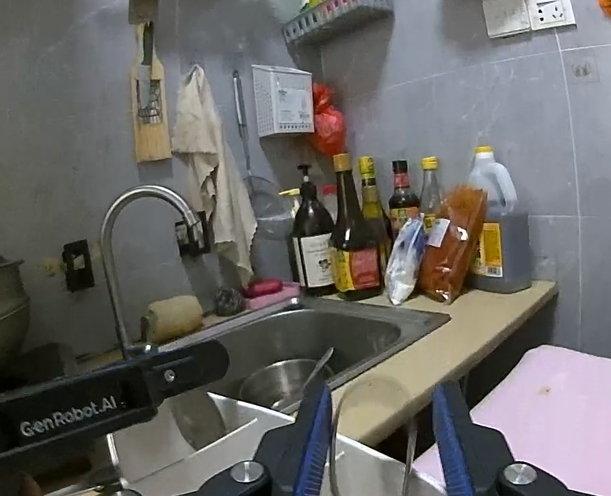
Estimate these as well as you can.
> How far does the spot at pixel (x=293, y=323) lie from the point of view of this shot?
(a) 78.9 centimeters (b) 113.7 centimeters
(a) 78.9 centimeters
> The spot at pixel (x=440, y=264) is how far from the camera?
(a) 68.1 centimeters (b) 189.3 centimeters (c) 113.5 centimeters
(a) 68.1 centimeters
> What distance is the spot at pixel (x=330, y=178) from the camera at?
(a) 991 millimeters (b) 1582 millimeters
(a) 991 millimeters
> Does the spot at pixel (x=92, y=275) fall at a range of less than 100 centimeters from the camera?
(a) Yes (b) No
(a) Yes
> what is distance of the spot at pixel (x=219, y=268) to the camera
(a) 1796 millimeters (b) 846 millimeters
(b) 846 millimeters
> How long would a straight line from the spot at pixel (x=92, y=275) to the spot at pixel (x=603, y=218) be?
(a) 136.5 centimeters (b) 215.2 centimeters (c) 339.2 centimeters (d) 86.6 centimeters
(d) 86.6 centimeters
